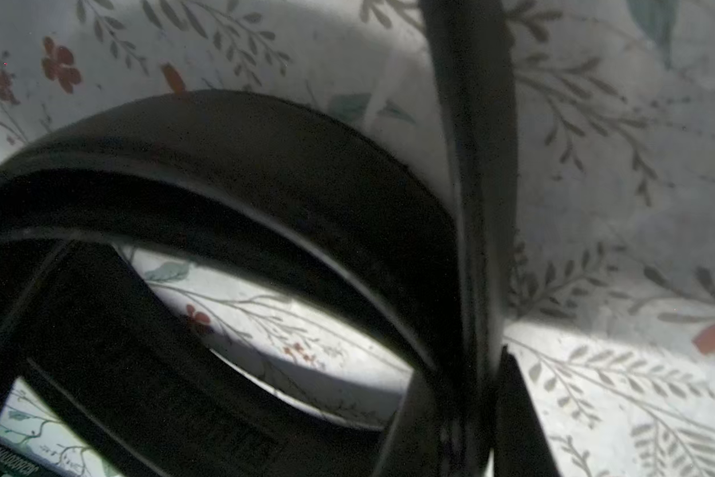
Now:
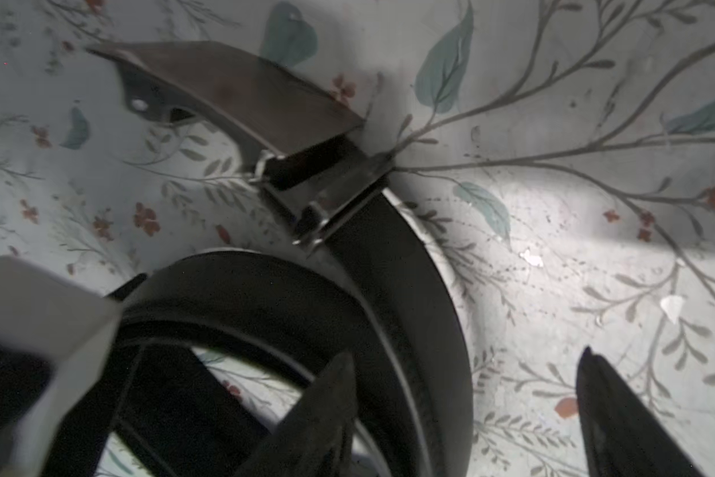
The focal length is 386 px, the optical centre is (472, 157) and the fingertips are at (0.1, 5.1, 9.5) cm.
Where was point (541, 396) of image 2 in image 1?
[673, 321]
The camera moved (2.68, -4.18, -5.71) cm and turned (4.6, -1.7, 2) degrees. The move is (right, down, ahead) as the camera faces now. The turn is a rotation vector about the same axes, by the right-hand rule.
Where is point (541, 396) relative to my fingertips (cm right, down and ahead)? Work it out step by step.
Match in image 1: (673, 321)
Lens distortion: small
With the camera's turn undone = (673, 321) rotated by (-4.6, 1.7, -2) degrees = (702, 354)
Shift in x = 702 - 541 = 161 px
Pixels from centre = 702 - 472 = 230 px
Depth = (focal length × move right - pixels from centre × move ahead) / shift = (386 × 2.68 - 230 × (-5.71)) / 161 = (1034.48 - (-1313.3)) / 161 = 2347.78 / 161 = 14.6 cm
Right of the camera ≈ 2.6 cm
Down from the camera ≈ 8.5 cm
From the fingertips = (right, down, depth) - fingertips = (2.6, 8.5, 14.6) - (0.1, 5.1, 9.5) = (2.5, 3.4, 5.1) cm
Between the fingers? no
